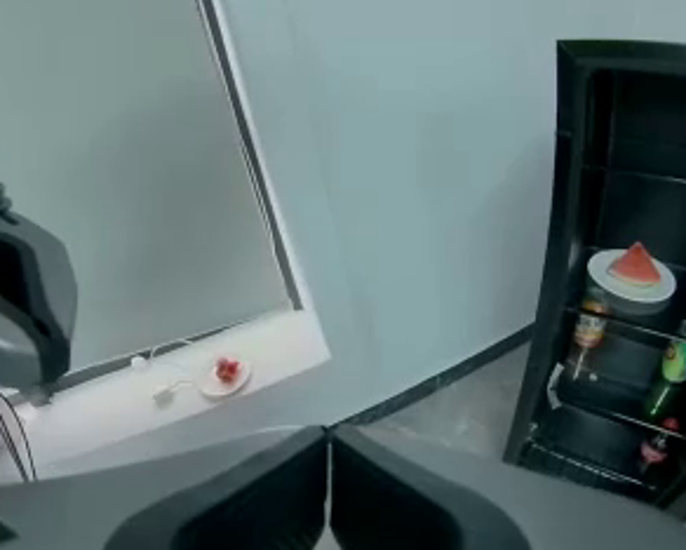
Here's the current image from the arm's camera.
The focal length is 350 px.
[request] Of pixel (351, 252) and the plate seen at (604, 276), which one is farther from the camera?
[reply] I think pixel (351, 252).
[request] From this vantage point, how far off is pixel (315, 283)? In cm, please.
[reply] I'd estimate 82.0 cm.
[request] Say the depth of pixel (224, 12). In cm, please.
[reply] It's roughly 50.8 cm from the lens.
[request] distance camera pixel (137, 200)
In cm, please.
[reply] 78.9 cm from the camera.
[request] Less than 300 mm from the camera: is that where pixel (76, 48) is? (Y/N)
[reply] N.
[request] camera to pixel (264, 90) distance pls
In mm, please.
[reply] Estimated at 594 mm.
